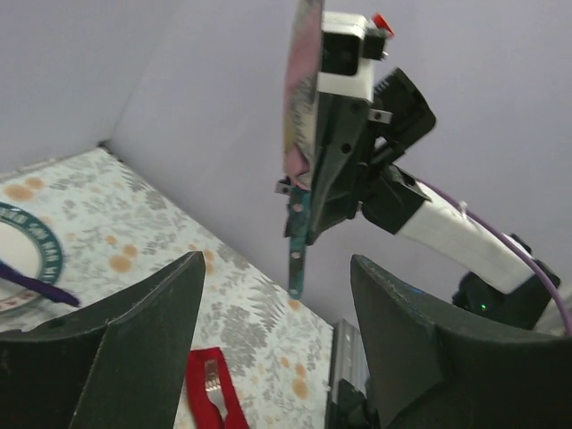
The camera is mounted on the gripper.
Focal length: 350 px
Depth reading at point (393, 388) (inches)? Roughly is fine. 4 inches
Find which of point (490, 200) and point (72, 325) lies farther from the camera. Point (490, 200)
i need the depth for point (410, 407)
I need it in inches. Roughly is fine. 3 inches
Estimate the true distance between point (410, 407) and point (490, 200). I need it in inches. Roughly is fine. 28 inches
